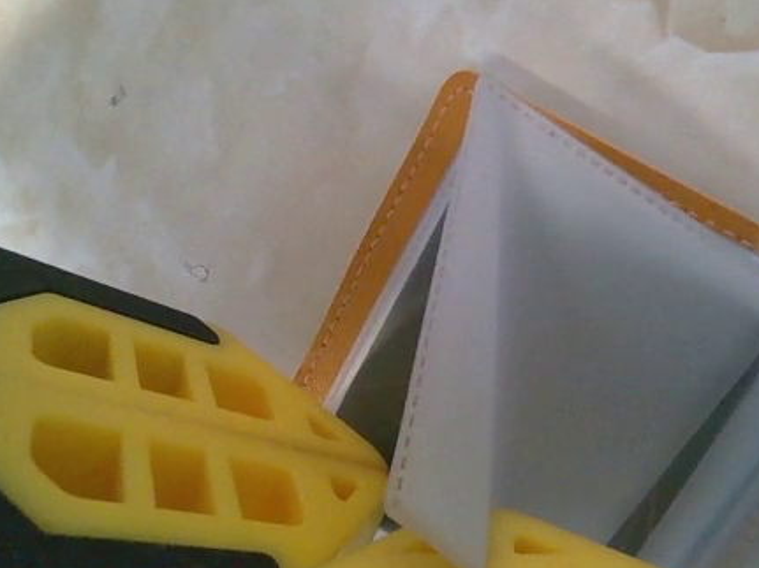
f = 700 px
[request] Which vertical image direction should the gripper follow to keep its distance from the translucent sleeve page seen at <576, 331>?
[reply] Down
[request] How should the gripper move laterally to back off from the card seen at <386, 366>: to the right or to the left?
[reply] Right
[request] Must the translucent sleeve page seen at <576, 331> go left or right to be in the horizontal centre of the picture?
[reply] Left
